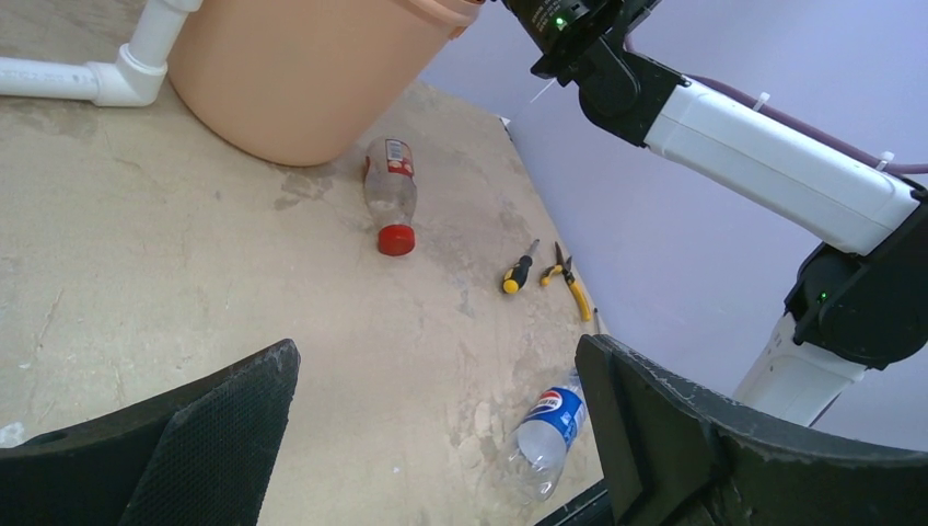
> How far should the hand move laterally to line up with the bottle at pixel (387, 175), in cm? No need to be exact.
left by 9 cm
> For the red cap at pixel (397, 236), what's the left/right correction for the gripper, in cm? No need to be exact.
left by 7 cm
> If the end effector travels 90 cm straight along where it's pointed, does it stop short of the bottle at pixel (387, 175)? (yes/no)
no
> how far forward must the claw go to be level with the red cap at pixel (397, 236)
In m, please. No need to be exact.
approximately 0.29 m
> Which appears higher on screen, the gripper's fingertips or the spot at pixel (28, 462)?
the gripper's fingertips
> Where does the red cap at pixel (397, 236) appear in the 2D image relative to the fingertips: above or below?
above
